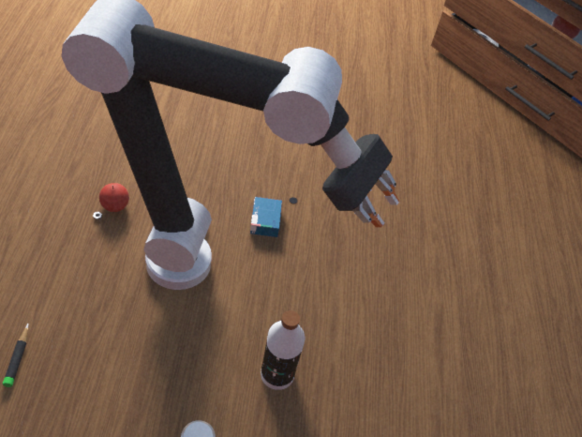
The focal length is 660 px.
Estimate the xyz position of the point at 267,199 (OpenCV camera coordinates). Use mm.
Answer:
(-53, -43, 1497)

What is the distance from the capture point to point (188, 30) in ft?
6.27

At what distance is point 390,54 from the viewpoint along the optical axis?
1959 millimetres

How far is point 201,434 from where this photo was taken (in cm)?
103.5

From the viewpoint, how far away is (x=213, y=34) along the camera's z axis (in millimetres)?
1915

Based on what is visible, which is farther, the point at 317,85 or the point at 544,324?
the point at 544,324

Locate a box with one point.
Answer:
(266,217)

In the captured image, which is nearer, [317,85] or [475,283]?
[317,85]

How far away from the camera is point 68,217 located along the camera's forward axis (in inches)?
56.50

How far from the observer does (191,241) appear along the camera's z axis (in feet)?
4.16

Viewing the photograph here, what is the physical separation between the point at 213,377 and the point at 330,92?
583 millimetres

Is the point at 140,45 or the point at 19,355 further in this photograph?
the point at 19,355

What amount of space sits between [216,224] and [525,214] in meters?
0.75

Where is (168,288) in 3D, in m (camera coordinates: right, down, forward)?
(-0.250, 0.142, 1.347)

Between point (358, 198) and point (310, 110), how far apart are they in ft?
0.56

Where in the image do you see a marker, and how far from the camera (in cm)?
(15, 359), 119.7 cm

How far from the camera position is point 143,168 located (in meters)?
1.13

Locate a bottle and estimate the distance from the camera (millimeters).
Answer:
(282, 352), 1132 millimeters

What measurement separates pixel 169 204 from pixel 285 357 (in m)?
0.34

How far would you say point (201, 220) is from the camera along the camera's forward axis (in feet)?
4.29
